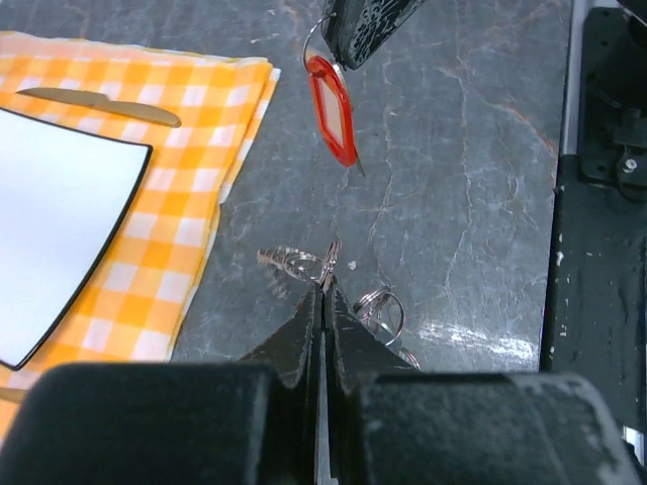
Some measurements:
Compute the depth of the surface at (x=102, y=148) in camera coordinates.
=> ~38.1 cm
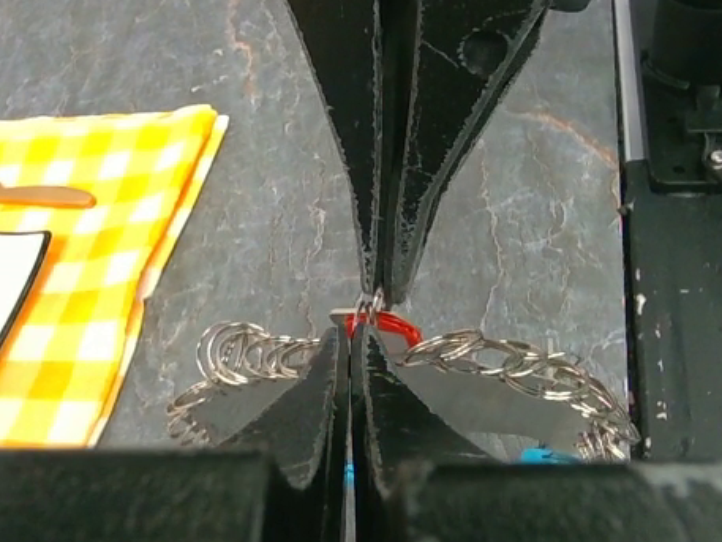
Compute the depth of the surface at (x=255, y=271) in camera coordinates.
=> ~38.4 cm
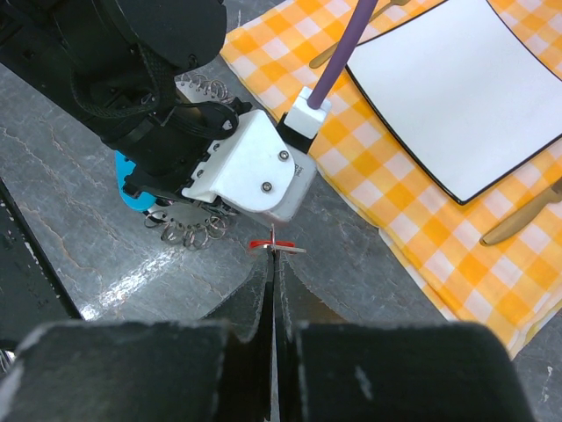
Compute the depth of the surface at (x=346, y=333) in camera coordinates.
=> ~3.3 cm
